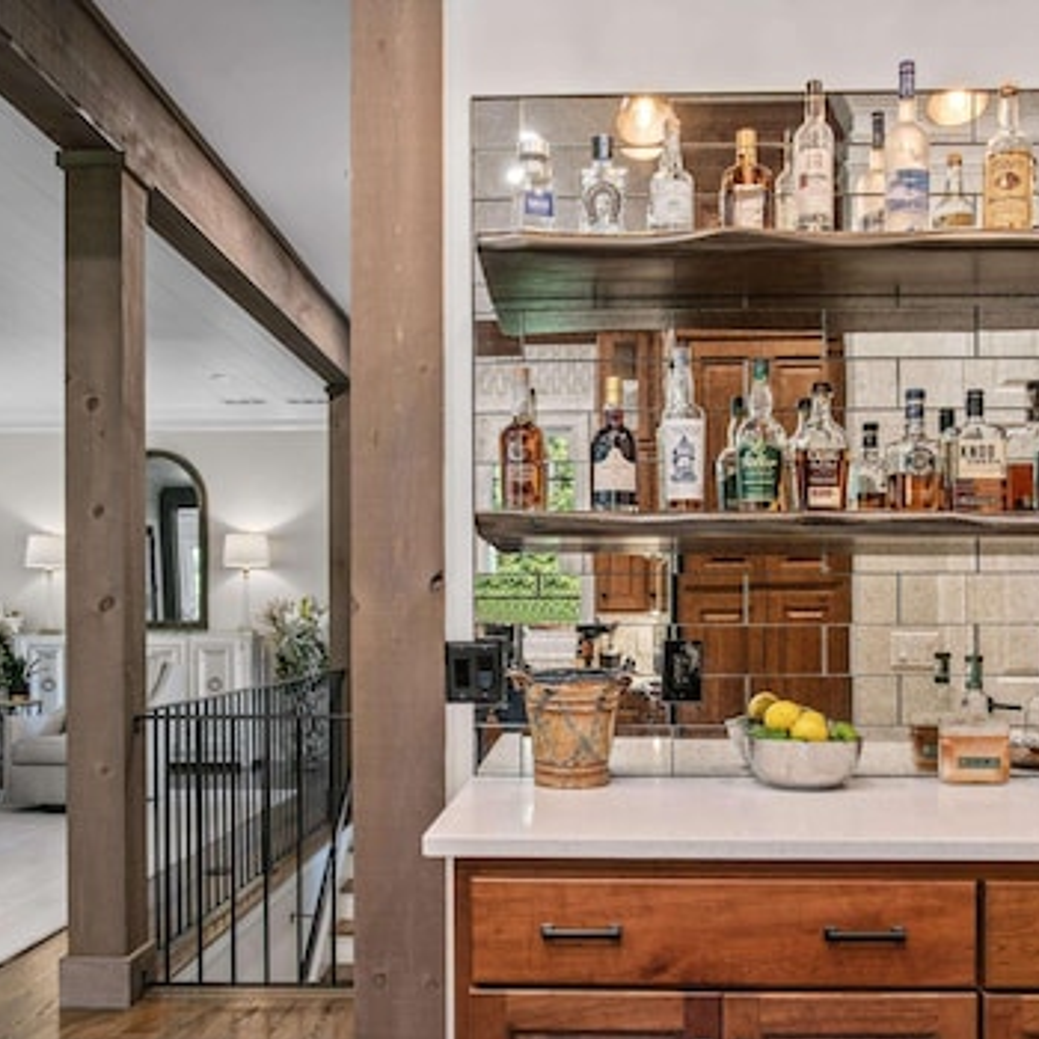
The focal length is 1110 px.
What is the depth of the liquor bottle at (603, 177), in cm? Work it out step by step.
Endpoints: (603, 133), (603, 233)
Actual span ≈ 18.5 cm
Span in the image = 233 − 133 = 100 px
Distance from the camera = focal length × actual span ÷ span in the image = 1110 × 18.5 ÷ 100 = 205.3 cm
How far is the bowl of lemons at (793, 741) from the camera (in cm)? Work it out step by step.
Endpoints: (726, 723), (854, 774)
Actual span ≈ 25.0 cm
Span in the image = √((854 − 726)² + (774 − 723)²) = 138 px
Distance from the camera = focal length × actual span ÷ span in the image = 1110 × 25.0 ÷ 138 = 201.1 cm
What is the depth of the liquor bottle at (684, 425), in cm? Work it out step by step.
Endpoints: (682, 343), (681, 509)
Actual span ≈ 30.7 cm
Span in the image = √((682 − 681)² + (509 − 343)²) = 166 px
Distance from the camera = focal length × actual span ÷ span in the image = 1110 × 30.7 ÷ 166 = 205.3 cm
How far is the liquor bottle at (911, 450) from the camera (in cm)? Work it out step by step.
Endpoints: (911, 387), (915, 511)
Actual span ≈ 23.0 cm
Span in the image = √((915 − 911)² + (511 − 387)²) = 124 px
Distance from the camera = focal length × actual span ÷ span in the image = 1110 × 23.0 ÷ 124 = 205.9 cm
